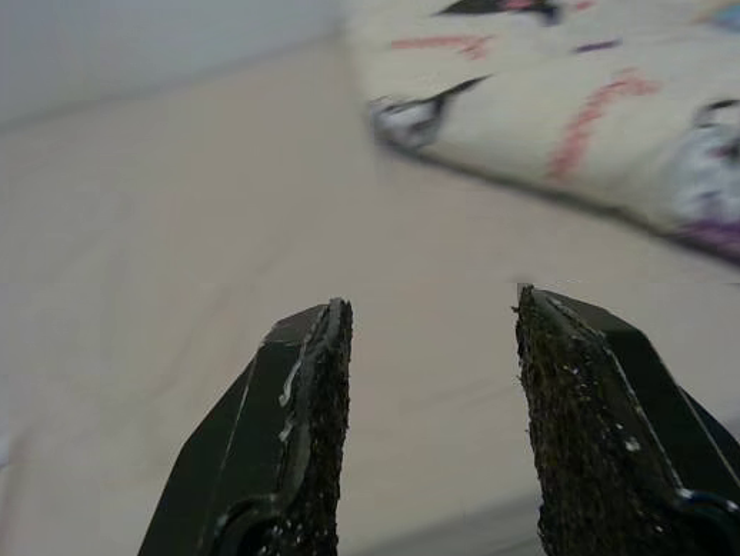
Operator: Work out which of the point at <467, 516> and the point at <107, 383> is closer to the camera.
a: the point at <467, 516>
b: the point at <107, 383>
Robot: a
Operator: What's the z-distance of the point at <599, 349> from the camera?
a: 7.6 centimeters
b: 15.2 centimeters
Robot: a
Operator: Would you say the point at <729, 182> or the point at <587, 90> is farther from the camera?
a: the point at <729, 182>
b: the point at <587, 90>
Robot: b
Operator: Can you tell me whether the point at <297, 93> or the point at <472, 165> is closer to the camera?
a: the point at <472, 165>
b: the point at <297, 93>
Robot: a
Operator: Calculate the distance from the point at <297, 93> to the point at <599, 349>.
a: 30.5 centimeters
b: 87.9 centimeters
c: 51.8 centimeters
Robot: b
